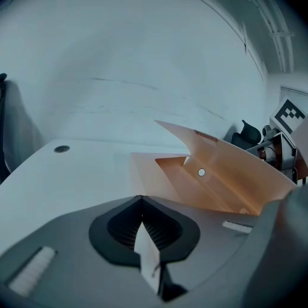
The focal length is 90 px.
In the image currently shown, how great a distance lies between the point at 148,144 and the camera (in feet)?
1.758

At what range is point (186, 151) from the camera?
59.5 centimetres

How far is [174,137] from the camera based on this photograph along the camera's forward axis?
581mm

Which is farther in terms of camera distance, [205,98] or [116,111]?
[205,98]

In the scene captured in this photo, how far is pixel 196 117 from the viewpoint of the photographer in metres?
0.573

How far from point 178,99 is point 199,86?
0.192 meters

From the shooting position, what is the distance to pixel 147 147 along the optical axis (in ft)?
1.650

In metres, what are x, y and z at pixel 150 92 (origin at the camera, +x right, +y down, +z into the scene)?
(-0.013, -0.311, 0.410)

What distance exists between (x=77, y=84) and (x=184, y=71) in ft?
1.871

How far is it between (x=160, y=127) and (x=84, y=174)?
1.454ft

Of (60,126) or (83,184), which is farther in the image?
(60,126)

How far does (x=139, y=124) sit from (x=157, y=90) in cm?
20.4

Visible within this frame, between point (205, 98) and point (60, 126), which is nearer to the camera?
point (60, 126)

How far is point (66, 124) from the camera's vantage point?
0.322 meters

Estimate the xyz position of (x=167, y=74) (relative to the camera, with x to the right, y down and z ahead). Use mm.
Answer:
(84, -419, 391)

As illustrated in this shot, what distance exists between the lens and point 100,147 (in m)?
0.374

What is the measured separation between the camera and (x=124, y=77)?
0.333 meters

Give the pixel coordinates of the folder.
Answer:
[223, 180]
